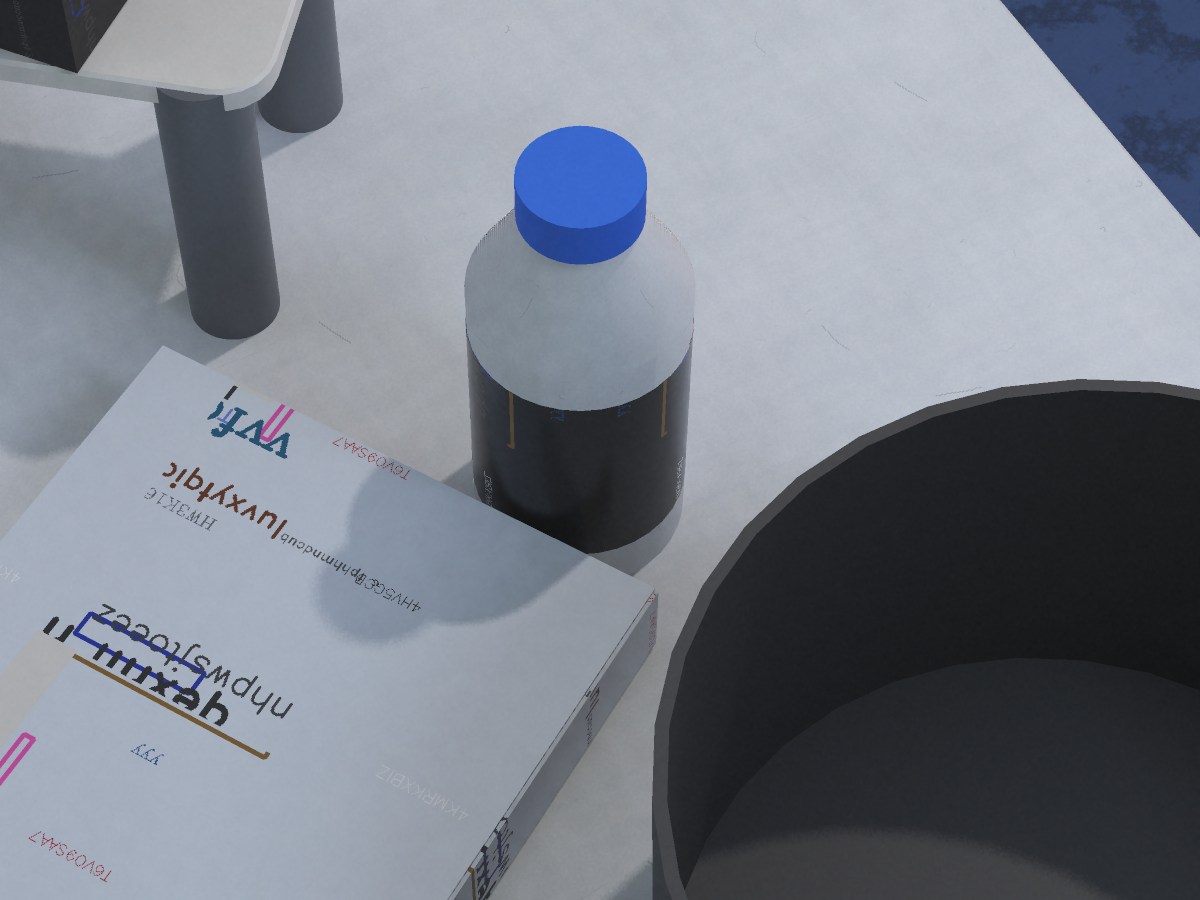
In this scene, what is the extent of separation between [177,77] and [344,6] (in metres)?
0.155

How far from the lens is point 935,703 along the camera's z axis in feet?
2.350

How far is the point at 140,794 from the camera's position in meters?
0.676

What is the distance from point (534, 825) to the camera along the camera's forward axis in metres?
0.700

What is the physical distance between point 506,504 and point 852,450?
126mm

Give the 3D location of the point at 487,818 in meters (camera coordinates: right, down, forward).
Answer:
(-0.026, 0.086, 0.673)

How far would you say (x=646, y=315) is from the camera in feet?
2.185

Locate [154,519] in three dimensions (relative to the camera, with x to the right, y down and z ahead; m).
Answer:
(-0.111, 0.017, 0.719)

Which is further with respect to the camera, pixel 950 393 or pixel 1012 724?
pixel 950 393

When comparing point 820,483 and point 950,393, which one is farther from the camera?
point 950,393

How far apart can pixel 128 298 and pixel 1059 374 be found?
0.255m

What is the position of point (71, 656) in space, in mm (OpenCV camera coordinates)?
(-128, 50, 697)

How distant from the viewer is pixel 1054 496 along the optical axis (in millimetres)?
667

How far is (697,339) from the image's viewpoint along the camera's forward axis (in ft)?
2.581

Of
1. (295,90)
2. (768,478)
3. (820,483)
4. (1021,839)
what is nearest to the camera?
(820,483)

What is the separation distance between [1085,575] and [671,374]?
111 mm

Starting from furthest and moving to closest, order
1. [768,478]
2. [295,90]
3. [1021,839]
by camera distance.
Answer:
[295,90]
[768,478]
[1021,839]

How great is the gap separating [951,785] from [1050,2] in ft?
4.169

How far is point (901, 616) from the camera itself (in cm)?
69.5

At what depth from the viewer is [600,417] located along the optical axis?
680 millimetres

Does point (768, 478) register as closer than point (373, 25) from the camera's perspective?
Yes

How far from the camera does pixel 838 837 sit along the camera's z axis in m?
0.695

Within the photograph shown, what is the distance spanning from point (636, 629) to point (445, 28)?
0.748 feet
